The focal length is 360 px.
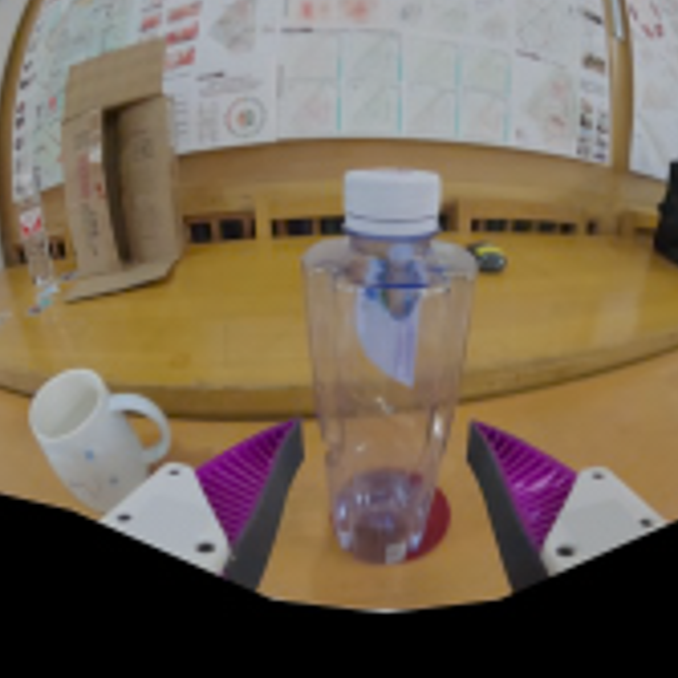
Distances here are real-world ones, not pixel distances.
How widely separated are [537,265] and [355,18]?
601 mm

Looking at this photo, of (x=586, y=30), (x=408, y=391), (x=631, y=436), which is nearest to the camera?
(x=408, y=391)

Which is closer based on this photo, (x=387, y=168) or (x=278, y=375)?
(x=278, y=375)

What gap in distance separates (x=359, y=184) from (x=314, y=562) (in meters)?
0.236

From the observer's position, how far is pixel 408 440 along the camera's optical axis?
0.132 meters

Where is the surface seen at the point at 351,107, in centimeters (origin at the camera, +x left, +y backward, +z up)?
(-1.1, -58.6, 44.6)

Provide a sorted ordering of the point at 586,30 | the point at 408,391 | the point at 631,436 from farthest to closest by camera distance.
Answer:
the point at 586,30, the point at 631,436, the point at 408,391

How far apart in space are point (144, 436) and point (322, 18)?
2.452ft

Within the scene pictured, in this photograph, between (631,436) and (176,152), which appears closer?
(631,436)

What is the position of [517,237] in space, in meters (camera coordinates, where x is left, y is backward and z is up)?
(-0.382, -0.672, 0.212)

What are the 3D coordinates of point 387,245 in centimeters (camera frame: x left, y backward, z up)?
(-1.5, -10.5, 2.8)

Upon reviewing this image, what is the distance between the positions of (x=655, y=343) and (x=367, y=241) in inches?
18.86

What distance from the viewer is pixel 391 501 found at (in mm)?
155

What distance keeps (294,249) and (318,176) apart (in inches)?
7.11

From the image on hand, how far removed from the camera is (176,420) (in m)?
0.323

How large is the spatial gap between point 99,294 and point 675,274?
1.112 meters

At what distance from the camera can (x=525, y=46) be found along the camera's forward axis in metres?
0.493

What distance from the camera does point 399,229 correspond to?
10.2 cm

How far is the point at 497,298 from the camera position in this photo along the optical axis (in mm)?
434

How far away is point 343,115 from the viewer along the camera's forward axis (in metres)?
0.594

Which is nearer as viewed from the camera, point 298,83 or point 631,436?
point 631,436

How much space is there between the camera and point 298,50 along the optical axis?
1.690ft

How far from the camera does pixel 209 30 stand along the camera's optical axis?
470 millimetres
